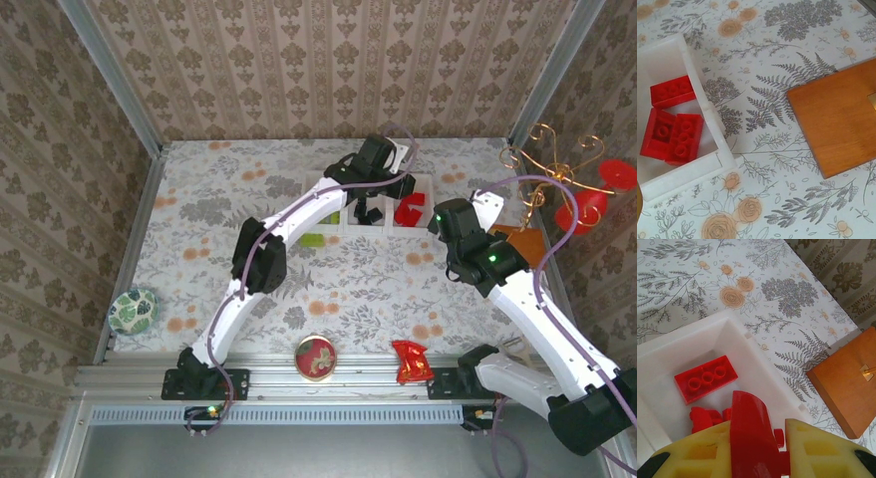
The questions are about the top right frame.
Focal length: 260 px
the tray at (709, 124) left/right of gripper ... Left.
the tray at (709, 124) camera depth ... 27.6 centimeters.
